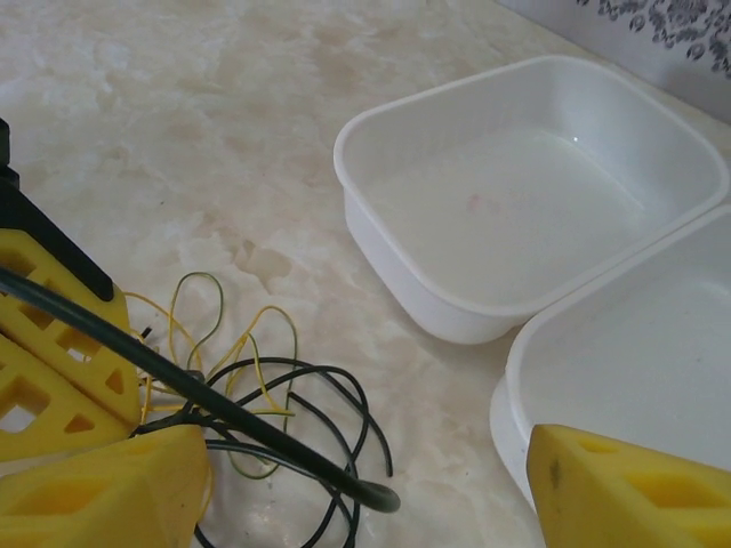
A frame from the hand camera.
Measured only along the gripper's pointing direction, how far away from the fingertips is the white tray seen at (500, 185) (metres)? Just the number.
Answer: 0.276
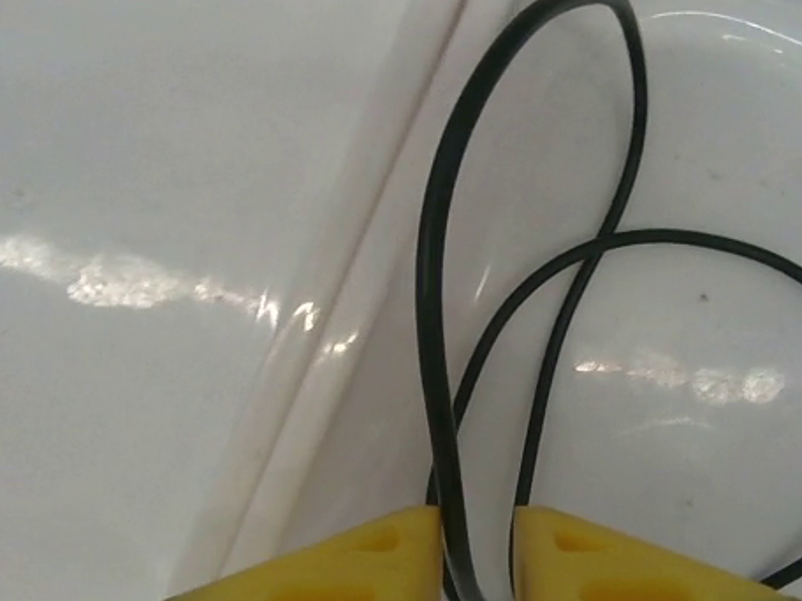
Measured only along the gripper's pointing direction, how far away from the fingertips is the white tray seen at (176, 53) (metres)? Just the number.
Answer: 0.087
